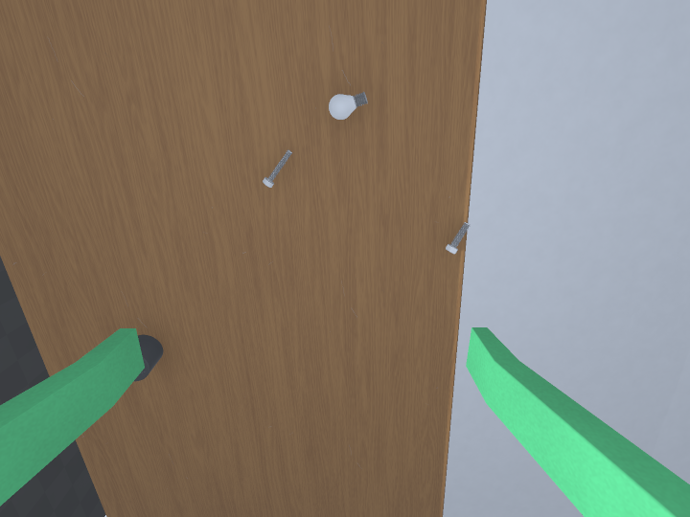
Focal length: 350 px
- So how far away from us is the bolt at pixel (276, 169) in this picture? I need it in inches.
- It's roughly 14.6 in from the lens.
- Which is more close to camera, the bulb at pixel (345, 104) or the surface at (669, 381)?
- I'd say the bulb at pixel (345, 104).
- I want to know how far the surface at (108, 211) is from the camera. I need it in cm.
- I'd estimate 38.8 cm.
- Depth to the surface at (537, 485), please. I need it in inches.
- 71.6 in, roughly.
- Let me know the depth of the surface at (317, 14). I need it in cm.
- The camera is 32.9 cm from the surface at (317, 14).
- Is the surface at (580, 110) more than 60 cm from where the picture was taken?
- yes
